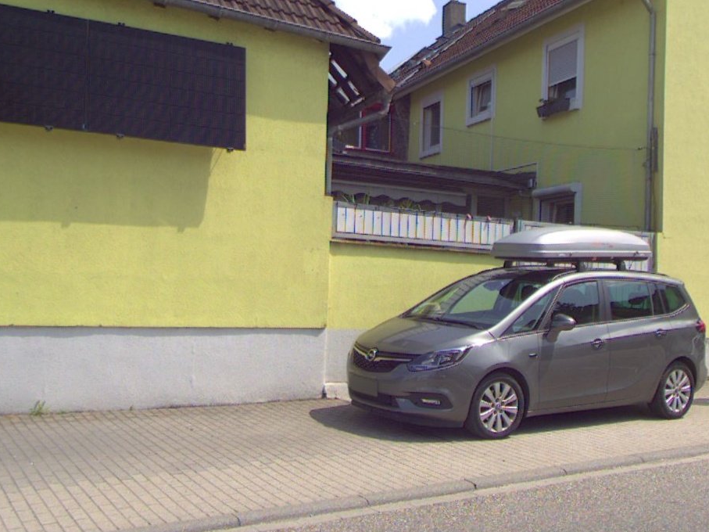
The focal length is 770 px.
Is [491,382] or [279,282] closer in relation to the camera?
[491,382]

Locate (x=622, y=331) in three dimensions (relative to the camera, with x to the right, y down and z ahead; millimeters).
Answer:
(2904, 686, 8575)

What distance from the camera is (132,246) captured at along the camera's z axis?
805cm

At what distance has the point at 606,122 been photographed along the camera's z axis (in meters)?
13.2

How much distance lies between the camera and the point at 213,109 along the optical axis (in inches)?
331

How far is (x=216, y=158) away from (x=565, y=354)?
4249 millimetres

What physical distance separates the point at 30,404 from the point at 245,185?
3.20 meters

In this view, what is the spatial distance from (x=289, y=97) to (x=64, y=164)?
269 cm

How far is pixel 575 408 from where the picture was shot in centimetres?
895

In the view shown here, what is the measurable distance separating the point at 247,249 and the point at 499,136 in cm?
876

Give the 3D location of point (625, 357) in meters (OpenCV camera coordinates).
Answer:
(2.95, 0.96, 8.60)

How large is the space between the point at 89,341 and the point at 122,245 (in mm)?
1020

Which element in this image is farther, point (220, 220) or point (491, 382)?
point (220, 220)

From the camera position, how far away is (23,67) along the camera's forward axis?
7327 mm

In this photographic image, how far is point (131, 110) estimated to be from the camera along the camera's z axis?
7.86 meters

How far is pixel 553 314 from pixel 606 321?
3.02 feet

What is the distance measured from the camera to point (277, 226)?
29.1 feet

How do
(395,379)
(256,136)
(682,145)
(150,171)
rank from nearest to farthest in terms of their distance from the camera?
(395,379) → (150,171) → (256,136) → (682,145)

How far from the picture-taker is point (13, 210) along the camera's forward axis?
7.46 meters

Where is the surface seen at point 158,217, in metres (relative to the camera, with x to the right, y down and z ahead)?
(-2.12, -0.51, 8.17)

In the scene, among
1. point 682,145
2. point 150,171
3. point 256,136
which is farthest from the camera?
point 682,145

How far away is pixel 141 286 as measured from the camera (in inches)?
319

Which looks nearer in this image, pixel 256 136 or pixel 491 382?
pixel 491 382
